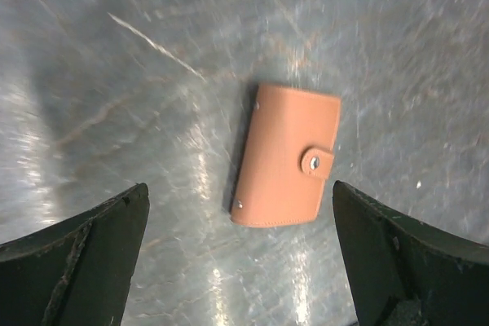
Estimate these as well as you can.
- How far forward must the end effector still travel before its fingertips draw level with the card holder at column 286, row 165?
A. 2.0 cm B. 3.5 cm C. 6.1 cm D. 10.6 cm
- C
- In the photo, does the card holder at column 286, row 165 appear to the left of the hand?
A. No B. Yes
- A
